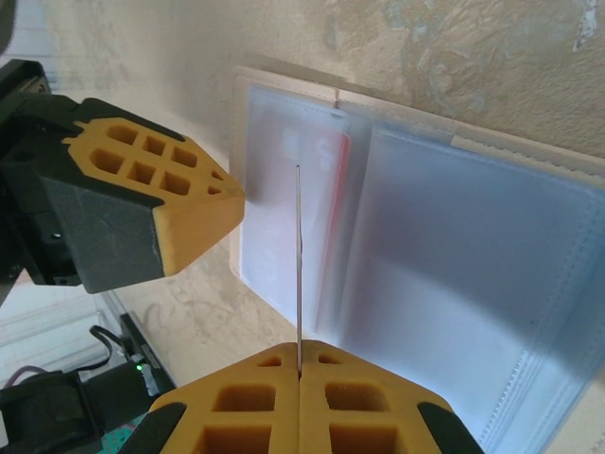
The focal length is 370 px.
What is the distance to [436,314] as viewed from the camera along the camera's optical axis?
11.5 centimetres

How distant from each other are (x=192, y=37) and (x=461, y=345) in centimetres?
18.7

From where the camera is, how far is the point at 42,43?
0.499m

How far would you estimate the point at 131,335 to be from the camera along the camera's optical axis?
0.468m

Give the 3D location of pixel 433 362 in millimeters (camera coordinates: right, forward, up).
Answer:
(43, 120, -45)

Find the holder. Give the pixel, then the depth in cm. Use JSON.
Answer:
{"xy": [444, 285], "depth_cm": 11.1}

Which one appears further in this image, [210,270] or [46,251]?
[210,270]

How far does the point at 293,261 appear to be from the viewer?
0.522 ft

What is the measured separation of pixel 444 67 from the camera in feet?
0.317

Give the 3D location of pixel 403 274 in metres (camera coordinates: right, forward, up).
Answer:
(0.034, 0.122, -0.016)

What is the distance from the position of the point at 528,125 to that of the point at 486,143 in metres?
0.010

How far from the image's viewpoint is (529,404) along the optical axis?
3.72 inches

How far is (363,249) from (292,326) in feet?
0.230

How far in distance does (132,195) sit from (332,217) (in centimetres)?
7.0

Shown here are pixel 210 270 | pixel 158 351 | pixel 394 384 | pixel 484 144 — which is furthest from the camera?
pixel 158 351

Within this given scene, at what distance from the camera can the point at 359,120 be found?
12.2 cm

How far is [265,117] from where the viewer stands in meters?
0.160

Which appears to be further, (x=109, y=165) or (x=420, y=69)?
(x=109, y=165)
